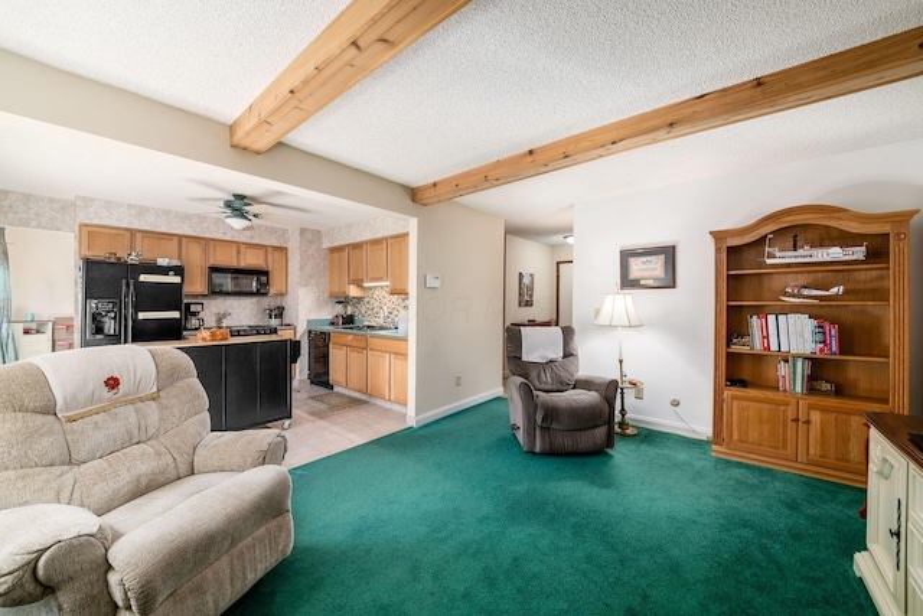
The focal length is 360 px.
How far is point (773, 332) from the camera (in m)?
2.838
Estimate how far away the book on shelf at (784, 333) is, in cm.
279.7
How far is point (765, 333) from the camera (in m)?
2.879
